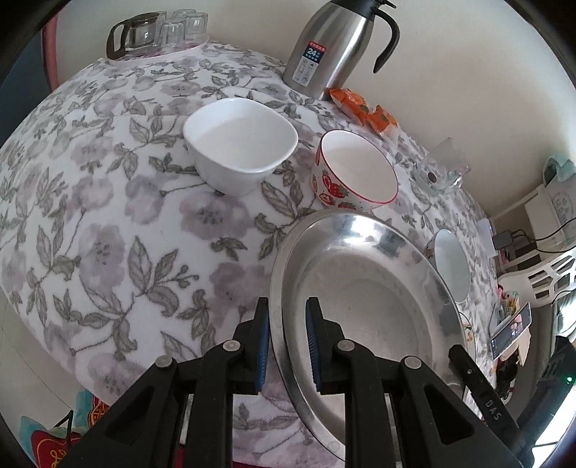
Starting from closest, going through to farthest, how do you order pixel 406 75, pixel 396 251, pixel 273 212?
1. pixel 396 251
2. pixel 273 212
3. pixel 406 75

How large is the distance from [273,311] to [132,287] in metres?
0.149

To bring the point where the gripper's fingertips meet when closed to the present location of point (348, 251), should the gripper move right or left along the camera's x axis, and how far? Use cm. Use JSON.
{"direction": "right", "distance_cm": 5.6}

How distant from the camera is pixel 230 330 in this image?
0.618 ft

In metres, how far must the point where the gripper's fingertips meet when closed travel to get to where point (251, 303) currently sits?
0.083

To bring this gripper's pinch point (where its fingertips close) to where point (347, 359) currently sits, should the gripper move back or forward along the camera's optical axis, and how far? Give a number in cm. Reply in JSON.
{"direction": "back", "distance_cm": 5.9}

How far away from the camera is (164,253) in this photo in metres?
0.190

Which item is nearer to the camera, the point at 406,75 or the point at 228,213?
the point at 228,213

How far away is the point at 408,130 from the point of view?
1.579ft

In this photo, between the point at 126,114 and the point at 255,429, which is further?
the point at 126,114

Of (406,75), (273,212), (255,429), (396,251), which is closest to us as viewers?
(255,429)

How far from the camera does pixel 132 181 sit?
0.199m

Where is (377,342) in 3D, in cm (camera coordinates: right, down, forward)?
(8.0, 8.4, 17.1)

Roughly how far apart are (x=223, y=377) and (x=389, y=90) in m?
0.628

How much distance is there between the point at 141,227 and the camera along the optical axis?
18.9 cm

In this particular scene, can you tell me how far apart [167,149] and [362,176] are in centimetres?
26.9

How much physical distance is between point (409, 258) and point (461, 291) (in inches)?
6.25

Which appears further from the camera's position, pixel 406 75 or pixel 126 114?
pixel 406 75

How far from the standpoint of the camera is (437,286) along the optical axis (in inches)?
8.25

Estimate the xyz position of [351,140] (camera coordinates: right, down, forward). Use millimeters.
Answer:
(88, -146, 268)

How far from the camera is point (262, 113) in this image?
0.224 meters

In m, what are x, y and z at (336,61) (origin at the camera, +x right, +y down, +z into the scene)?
(0.091, -0.340, 0.290)

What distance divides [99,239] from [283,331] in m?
0.208

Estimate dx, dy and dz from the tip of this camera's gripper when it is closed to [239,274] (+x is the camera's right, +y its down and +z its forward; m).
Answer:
(-0.046, -0.008, 0.079)

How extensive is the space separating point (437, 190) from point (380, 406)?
45.9cm

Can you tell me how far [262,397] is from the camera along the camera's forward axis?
0.173m

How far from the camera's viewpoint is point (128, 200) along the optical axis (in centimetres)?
19.1
